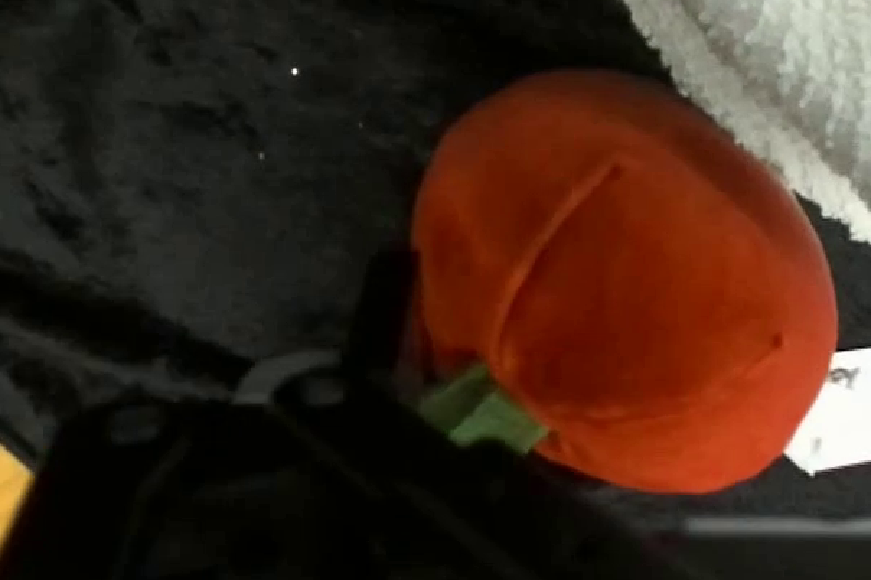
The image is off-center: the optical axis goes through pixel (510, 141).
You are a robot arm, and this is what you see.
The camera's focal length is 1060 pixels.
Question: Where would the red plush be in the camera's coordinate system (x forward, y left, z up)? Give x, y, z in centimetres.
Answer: 17.2, -1.7, -1.6

